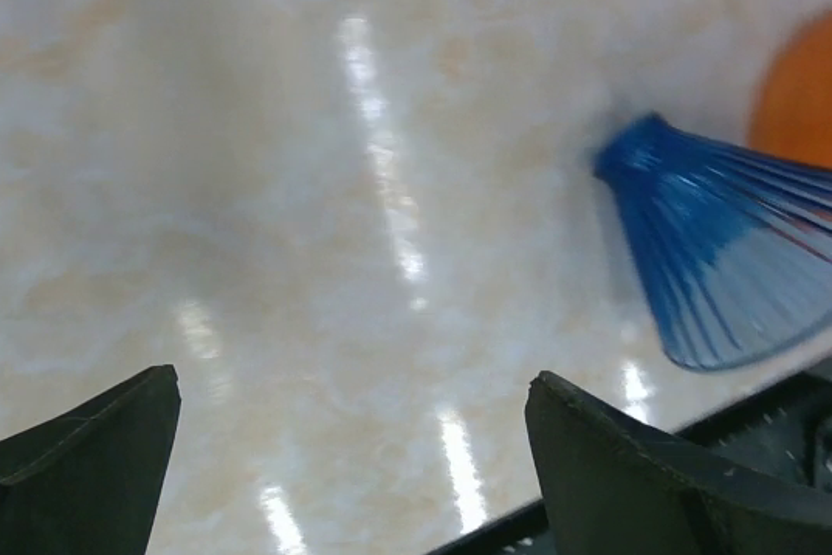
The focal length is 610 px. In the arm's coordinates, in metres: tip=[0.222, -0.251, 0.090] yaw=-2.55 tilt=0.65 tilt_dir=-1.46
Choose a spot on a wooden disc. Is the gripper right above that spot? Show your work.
Wooden disc: pixel (792, 115)
Going straight down, the gripper lands at: (278, 301)
Gap right in the image ≈ 0.222 m
Gap up in the image ≈ 0.064 m
Image right, in the arm's axes = (cos(yaw), sin(yaw)) = (cos(-2.55), sin(-2.55)) = (-0.830, -0.558)
Image up, in the arm's axes = (-sin(yaw), cos(yaw)) = (0.558, -0.830)
Move = gap right · image right + gap up · image up = 0.222 · (-0.830, -0.558) + 0.064 · (0.558, -0.830) = (-0.149, -0.177) m
Goal = tip + move = (0.222, -0.251) + (-0.149, -0.177) = (0.073, -0.428) m
Length of the move = √((-0.149)² + (-0.177)²) = 0.231 m
Lined up (within 0.02 m)? 0.231 ≥ 0.02, so no
